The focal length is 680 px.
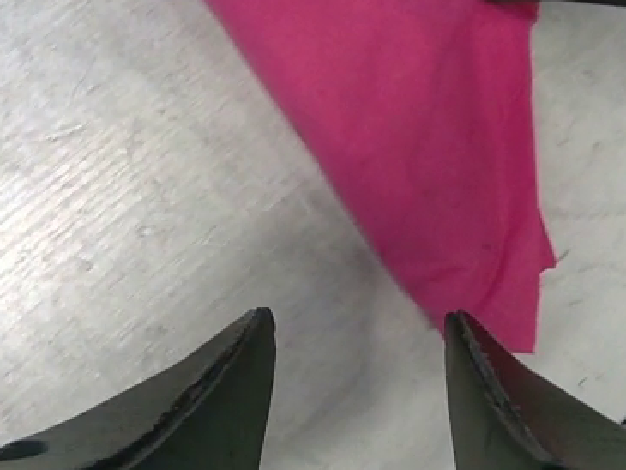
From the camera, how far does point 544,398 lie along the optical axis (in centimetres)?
9.1

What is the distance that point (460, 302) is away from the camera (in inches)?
7.68

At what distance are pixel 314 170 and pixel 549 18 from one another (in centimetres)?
8.8

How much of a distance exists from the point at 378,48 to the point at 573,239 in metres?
0.09

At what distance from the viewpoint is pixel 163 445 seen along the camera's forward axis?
8.1 cm

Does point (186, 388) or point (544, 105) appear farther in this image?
point (544, 105)

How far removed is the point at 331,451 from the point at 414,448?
0.083ft

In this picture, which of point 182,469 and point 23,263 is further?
point 23,263

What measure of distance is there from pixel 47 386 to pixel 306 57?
112 millimetres

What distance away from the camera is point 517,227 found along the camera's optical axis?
0.20m

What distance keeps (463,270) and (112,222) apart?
0.323ft

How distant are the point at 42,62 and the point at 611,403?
0.20m

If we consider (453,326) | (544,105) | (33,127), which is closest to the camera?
(453,326)

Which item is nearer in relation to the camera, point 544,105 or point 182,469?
point 182,469

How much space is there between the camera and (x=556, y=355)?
0.21m

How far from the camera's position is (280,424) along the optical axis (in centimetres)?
19.5

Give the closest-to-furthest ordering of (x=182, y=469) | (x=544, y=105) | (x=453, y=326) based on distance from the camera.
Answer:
(x=182, y=469) < (x=453, y=326) < (x=544, y=105)

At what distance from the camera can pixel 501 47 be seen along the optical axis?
7.65 inches

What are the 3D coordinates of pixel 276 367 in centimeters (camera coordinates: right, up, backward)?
(-1.0, -3.8, -19.4)

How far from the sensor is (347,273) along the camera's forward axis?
196 mm

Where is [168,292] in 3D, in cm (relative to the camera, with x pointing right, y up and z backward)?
(-3.9, -1.6, -19.0)

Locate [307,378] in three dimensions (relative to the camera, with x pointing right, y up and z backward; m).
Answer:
(-0.001, -0.041, -0.195)

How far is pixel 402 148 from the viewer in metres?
0.19
